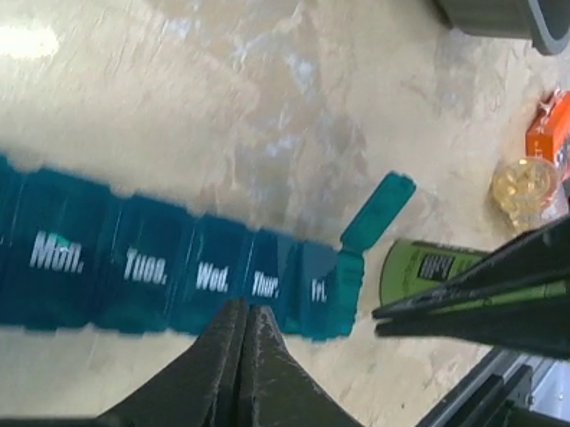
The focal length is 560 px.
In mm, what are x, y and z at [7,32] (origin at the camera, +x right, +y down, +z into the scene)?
(-73, -47, 146)

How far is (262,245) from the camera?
0.20 meters

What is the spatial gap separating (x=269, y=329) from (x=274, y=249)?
89 millimetres

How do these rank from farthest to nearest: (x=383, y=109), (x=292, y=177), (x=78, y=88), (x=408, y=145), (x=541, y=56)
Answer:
(x=541, y=56), (x=408, y=145), (x=383, y=109), (x=292, y=177), (x=78, y=88)

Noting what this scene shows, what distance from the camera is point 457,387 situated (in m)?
0.46

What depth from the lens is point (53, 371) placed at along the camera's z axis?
16.7 cm

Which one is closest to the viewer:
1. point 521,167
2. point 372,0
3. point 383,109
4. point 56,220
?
point 56,220

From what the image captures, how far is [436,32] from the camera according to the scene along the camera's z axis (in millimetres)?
345

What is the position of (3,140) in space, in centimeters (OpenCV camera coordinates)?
(-7.5, -1.9, 14.8)

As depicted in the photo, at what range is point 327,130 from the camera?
0.871 feet

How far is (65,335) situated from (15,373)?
1.8 centimetres

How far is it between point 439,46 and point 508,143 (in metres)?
0.17

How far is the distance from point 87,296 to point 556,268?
5.44 inches

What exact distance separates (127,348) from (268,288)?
54 mm

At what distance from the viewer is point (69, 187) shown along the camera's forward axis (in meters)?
0.14

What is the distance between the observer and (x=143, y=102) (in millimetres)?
182

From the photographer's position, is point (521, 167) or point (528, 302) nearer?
point (528, 302)

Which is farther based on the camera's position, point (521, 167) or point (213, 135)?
point (521, 167)

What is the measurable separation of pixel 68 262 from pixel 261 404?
8.1 cm

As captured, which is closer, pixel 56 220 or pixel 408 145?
pixel 56 220

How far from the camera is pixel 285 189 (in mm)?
246

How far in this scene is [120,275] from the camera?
0.15 m

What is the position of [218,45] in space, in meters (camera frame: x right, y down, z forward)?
(-0.024, -0.061, 0.205)
